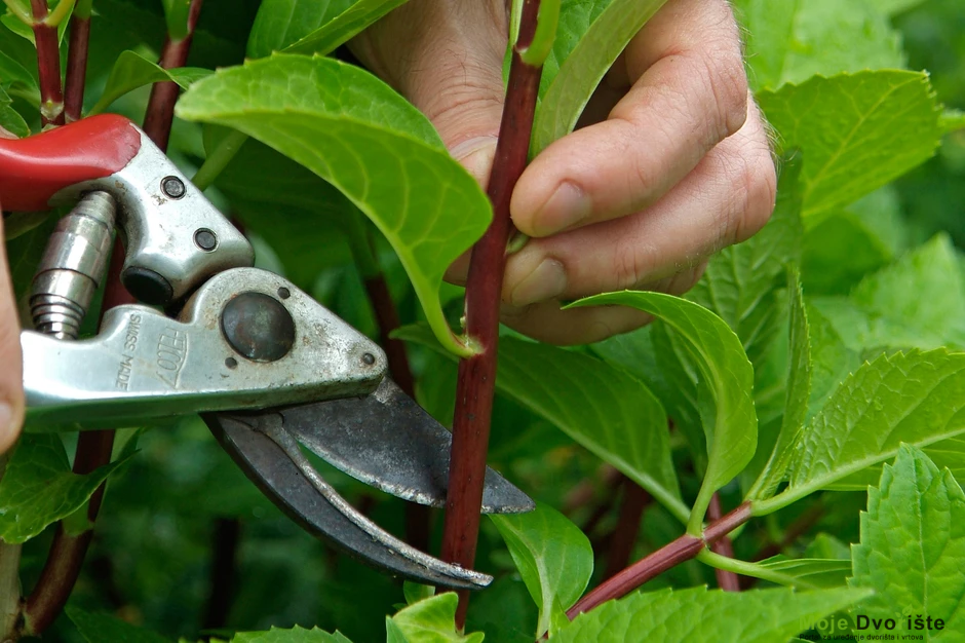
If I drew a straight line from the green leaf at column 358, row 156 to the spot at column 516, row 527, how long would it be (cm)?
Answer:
about 12.5 cm
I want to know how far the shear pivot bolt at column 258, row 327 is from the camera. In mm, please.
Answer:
about 391 mm
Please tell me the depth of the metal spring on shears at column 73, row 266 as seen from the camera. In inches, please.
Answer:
about 14.9 in
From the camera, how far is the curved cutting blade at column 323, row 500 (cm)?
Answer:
about 38.5 cm
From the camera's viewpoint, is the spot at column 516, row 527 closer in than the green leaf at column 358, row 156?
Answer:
nope
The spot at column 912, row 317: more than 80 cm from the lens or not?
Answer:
nope
